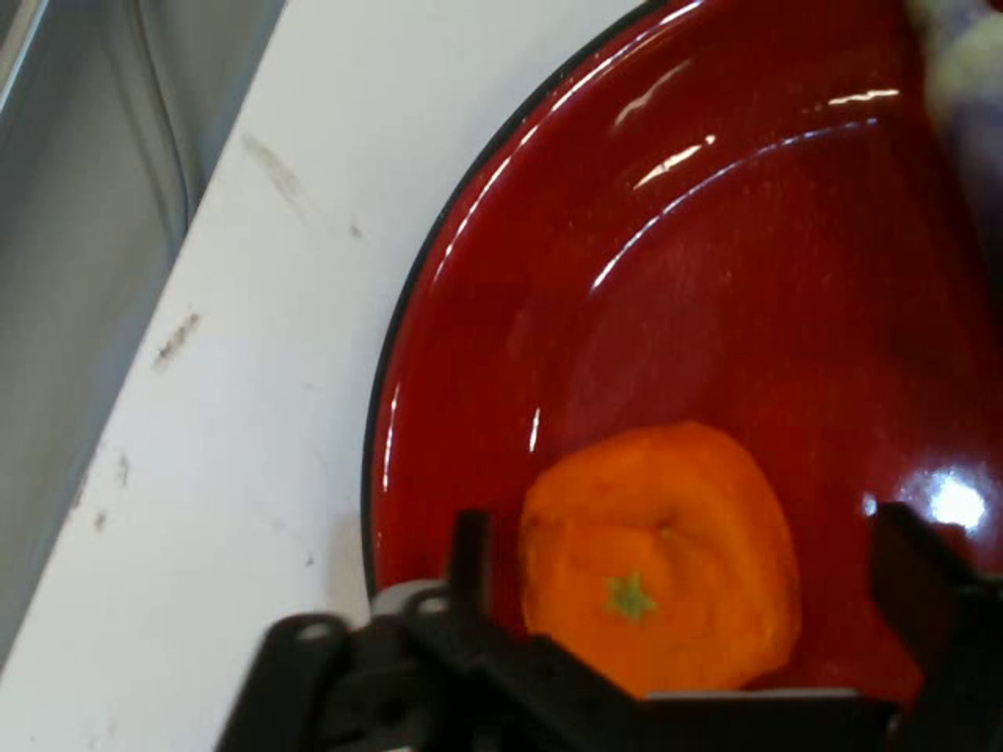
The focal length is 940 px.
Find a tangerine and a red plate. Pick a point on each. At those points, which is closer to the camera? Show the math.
Tangerine: pixel (660, 556), depth ≈ 20.4 cm
Red plate: pixel (737, 282), depth ≈ 23.4 cm
Depths: 20.4 < 23.4
Closer: tangerine
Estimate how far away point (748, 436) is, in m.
0.231
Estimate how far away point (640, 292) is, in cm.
23.8
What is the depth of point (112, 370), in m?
0.503
